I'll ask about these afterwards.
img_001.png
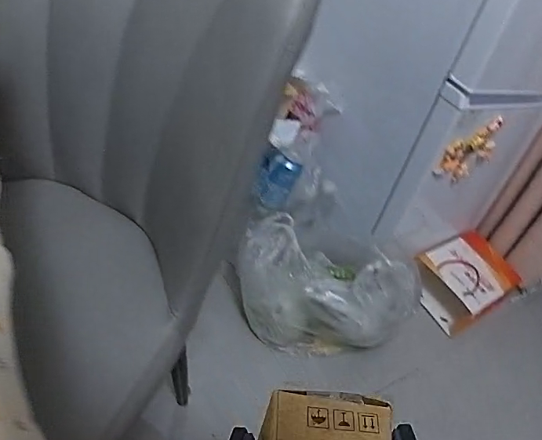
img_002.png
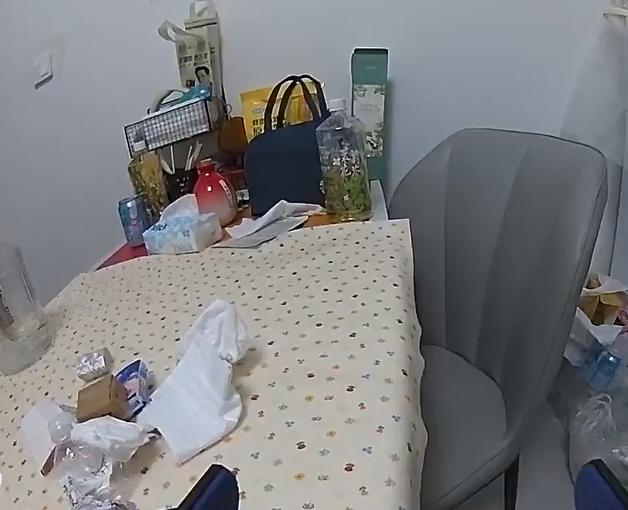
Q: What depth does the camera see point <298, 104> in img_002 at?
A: 37.5 inches
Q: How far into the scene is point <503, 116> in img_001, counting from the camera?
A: 36.2 inches
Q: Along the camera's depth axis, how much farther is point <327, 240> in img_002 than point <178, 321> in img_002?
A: 6.3 inches
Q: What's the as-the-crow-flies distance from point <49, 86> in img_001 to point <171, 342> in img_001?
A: 14.3 inches
